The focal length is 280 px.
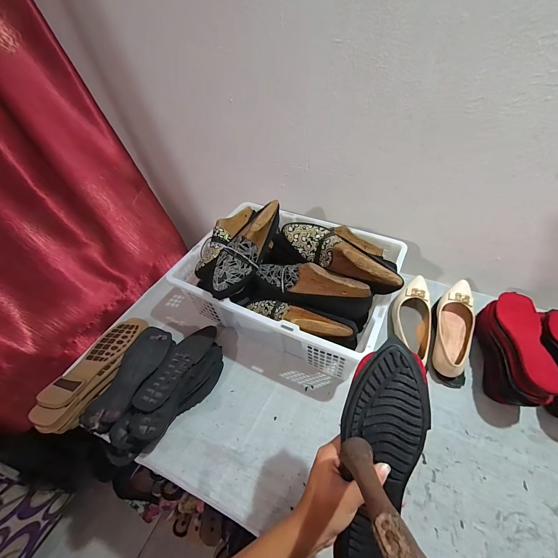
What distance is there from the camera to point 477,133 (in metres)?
0.545

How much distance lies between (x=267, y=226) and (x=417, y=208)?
37.4 cm

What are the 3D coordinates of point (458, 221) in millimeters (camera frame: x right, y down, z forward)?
(420, -135, 660)

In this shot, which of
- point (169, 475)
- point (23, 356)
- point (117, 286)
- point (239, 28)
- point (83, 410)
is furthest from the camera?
point (117, 286)

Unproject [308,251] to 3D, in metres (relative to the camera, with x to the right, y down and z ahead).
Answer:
(0.059, -0.054, 0.561)

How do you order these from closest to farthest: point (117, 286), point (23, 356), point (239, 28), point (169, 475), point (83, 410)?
point (169, 475) → point (83, 410) → point (239, 28) → point (23, 356) → point (117, 286)

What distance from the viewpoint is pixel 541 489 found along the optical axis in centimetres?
47.7

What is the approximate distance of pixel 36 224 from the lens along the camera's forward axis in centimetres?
71.2

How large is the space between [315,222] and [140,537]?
1294 millimetres

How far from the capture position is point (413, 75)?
21.14 inches

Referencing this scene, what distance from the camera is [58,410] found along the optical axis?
53.8 cm

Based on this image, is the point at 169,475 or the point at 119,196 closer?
the point at 169,475

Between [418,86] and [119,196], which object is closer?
[418,86]

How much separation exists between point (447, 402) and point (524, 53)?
24.78 inches

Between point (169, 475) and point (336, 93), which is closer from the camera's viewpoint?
point (169, 475)

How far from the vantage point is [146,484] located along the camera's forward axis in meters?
1.076

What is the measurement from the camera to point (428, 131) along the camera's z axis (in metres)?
0.584

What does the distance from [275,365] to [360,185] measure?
49.4 cm

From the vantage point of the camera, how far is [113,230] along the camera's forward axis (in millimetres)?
860

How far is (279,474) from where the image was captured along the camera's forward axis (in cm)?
50.2

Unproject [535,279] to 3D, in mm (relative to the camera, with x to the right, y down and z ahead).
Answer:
(631, 2, 694)

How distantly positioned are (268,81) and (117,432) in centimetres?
81.4

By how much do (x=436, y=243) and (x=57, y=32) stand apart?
1155 millimetres
